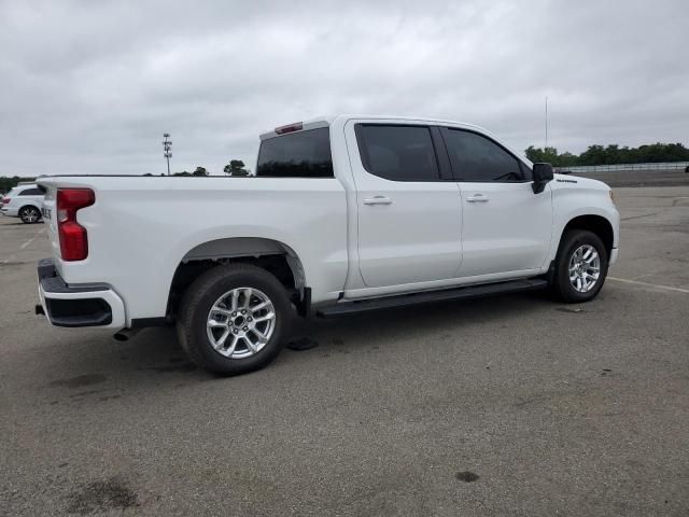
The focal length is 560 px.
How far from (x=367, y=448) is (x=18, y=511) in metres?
1.68

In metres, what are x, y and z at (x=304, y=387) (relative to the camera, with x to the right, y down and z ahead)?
(-0.29, 0.91, 3.98)

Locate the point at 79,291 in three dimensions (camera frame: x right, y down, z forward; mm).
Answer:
(-1707, 211, 3627)

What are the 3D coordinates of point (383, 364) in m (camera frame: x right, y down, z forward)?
(0.31, 0.83, 4.40)

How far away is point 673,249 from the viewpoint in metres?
9.86

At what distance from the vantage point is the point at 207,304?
399cm

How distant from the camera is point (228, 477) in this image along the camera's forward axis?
2.81m

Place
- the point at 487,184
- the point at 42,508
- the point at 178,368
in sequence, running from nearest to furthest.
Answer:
the point at 42,508 < the point at 178,368 < the point at 487,184

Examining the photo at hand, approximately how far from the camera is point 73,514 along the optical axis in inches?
100.0

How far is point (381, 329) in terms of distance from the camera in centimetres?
542

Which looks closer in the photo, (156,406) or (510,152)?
(156,406)

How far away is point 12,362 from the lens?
4.69 metres

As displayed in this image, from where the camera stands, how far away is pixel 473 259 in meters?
5.23

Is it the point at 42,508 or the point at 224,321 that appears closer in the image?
the point at 42,508

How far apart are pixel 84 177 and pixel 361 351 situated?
98.4 inches

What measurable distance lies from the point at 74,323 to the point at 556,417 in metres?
3.07

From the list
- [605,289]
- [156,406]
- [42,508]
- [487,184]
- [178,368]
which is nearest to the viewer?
[42,508]

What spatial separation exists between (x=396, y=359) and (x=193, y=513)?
7.53 ft

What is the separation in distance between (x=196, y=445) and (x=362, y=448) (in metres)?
0.93

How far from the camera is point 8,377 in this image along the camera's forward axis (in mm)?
4328

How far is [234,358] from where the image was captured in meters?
4.17

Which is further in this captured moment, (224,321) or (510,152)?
(510,152)

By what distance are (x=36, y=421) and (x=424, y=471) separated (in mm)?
2421
